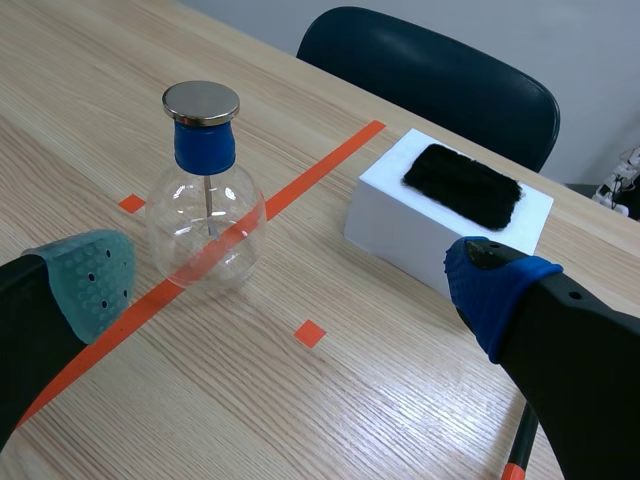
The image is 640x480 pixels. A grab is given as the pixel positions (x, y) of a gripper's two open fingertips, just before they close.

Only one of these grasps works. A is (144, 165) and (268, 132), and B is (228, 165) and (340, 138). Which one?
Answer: A

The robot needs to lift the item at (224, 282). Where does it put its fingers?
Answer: [[151, 153], [257, 149]]

